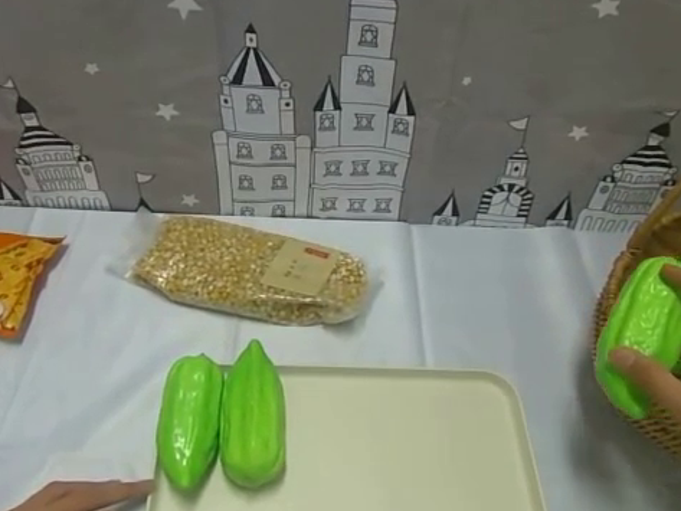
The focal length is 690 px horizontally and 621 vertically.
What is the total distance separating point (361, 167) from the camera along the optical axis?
0.688 m

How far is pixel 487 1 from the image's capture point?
56.8 centimetres

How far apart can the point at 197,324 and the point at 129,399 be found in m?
0.097

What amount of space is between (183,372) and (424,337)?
9.00 inches

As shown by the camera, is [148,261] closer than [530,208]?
Yes

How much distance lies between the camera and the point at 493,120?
0.659 m

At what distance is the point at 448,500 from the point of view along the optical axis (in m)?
0.541

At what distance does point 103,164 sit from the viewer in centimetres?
67.4

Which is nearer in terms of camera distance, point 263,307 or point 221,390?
point 221,390

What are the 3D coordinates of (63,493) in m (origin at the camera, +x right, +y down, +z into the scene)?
(-0.194, 0.185, 0.467)

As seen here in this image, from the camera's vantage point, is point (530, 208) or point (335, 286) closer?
point (335, 286)

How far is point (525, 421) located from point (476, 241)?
0.730 feet

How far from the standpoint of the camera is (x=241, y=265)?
64.0cm

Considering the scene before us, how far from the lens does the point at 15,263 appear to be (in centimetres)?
62.3

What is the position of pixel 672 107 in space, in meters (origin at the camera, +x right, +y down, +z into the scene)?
(0.284, -0.141, 0.630)

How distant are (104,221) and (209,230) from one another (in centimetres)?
11.3

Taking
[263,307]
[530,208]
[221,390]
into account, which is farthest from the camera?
[530,208]

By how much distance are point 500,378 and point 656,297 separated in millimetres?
185

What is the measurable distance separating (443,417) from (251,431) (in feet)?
0.567

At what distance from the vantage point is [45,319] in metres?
0.612

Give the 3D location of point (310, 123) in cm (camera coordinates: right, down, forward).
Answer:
(-2.9, -13.6, 64.5)

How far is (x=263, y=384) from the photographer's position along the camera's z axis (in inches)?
21.25

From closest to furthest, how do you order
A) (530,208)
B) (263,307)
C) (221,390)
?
1. (221,390)
2. (263,307)
3. (530,208)
